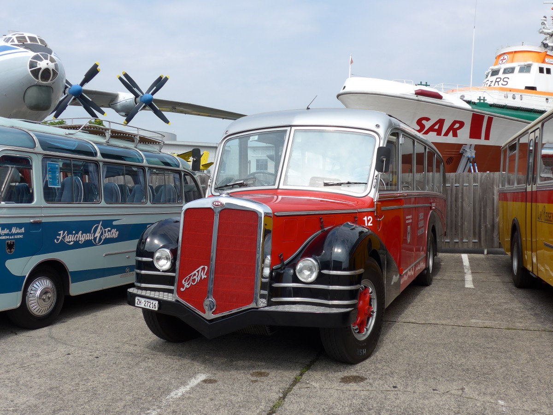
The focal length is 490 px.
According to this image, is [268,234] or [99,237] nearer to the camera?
[268,234]

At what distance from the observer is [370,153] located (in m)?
5.27

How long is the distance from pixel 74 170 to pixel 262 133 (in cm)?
292

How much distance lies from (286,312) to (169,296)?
1132 millimetres

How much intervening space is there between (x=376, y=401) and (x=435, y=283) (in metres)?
5.54

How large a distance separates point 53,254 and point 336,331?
392cm

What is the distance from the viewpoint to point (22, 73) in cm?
1470

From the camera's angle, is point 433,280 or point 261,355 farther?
point 433,280

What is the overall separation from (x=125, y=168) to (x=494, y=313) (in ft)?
19.0

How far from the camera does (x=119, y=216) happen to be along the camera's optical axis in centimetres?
744

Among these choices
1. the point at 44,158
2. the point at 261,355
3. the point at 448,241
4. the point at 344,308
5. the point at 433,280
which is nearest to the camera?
the point at 344,308

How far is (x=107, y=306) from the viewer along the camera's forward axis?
726 cm

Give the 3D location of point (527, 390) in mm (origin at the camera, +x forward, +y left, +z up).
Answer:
(3766, -1936, -1413)

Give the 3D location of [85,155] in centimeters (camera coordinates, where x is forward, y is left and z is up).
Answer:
(700, 274, 75)

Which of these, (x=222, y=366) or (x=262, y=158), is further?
(x=262, y=158)

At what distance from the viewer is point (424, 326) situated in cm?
568

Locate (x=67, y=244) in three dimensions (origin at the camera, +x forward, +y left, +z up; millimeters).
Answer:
(6438, 2750, -483)

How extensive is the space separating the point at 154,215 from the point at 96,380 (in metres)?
4.44

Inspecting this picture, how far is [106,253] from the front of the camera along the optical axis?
7.13 metres

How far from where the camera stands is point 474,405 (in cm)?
350

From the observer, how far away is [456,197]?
13.2m

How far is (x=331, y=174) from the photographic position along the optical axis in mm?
5223

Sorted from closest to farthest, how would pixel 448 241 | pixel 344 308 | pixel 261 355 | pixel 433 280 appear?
pixel 344 308 → pixel 261 355 → pixel 433 280 → pixel 448 241
